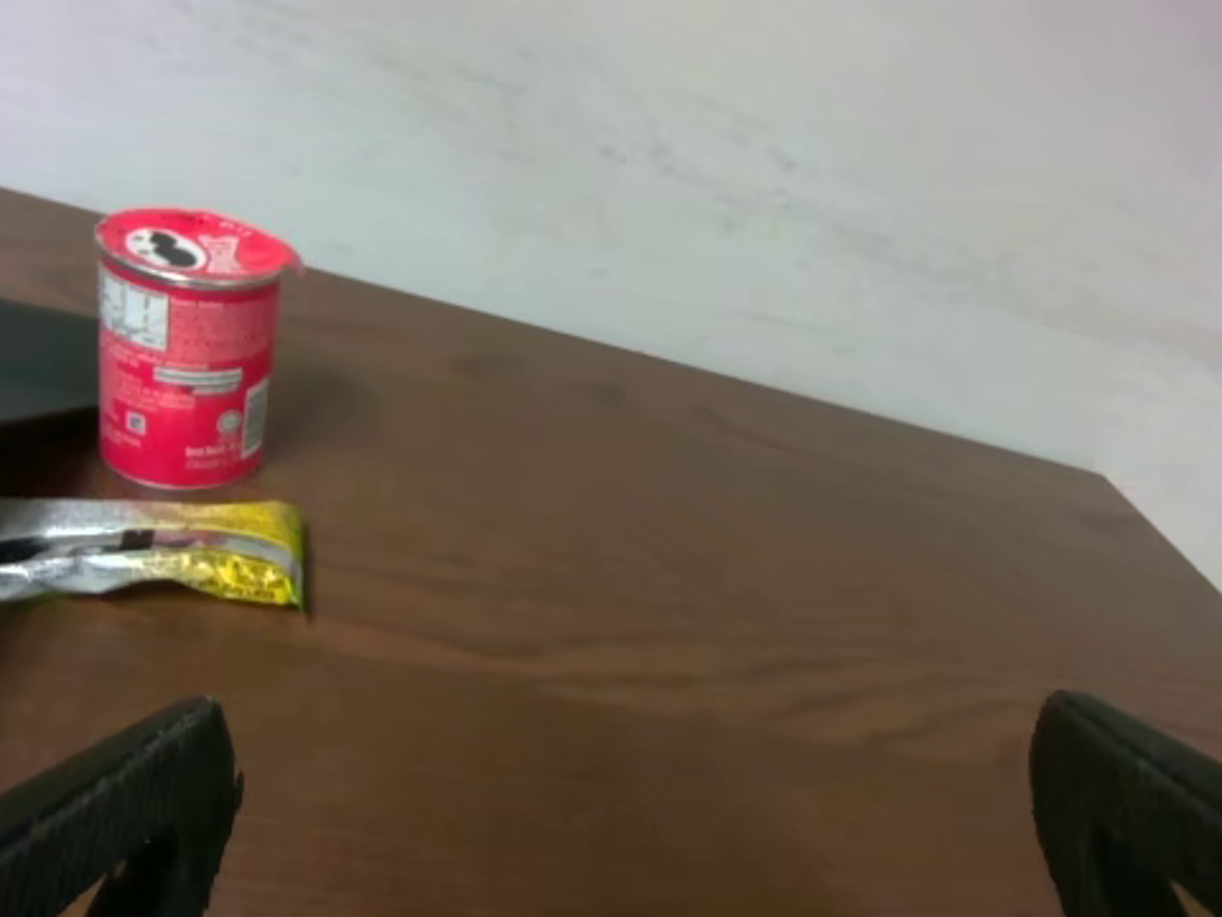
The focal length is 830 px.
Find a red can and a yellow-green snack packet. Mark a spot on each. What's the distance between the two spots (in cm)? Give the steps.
Red can: at (194, 268), depth ≈ 32.0 cm
Yellow-green snack packet: at (24, 548), depth ≈ 28.1 cm
Offset in the image plane ≈ 11.2 cm
Depth offset = 32.0 − 28.1 = 3.9 cm
Distance = √(offset in the image plane² + depth offset²) = √(11.2² + 3.9²) = 11.9 cm
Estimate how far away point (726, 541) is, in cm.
45.1
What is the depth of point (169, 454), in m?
0.344
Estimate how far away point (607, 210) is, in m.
0.584
